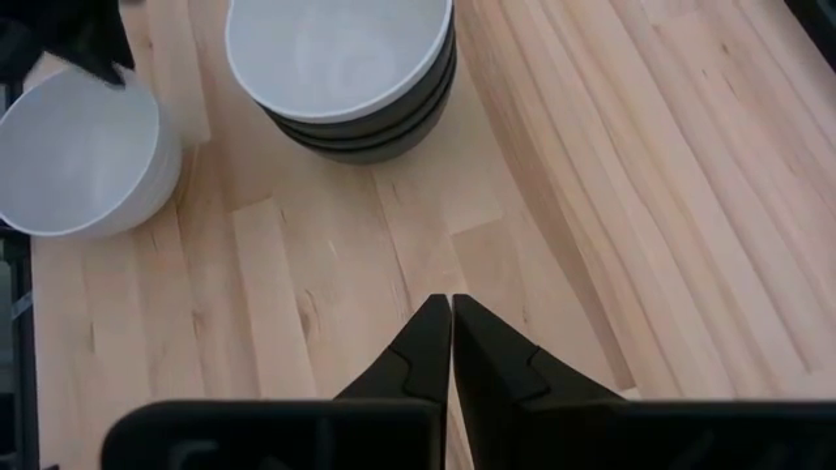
Prompt: Should you shift left or right to be lined up with the white bowl @ x=329, y=58? Answer in JSON.
Response: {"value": "left"}

Prompt: How far does the hand have to reach forward to get level with the white bowl @ x=329, y=58? Measure in centimetres. Answer in JSON.
Response: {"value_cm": 24.6}

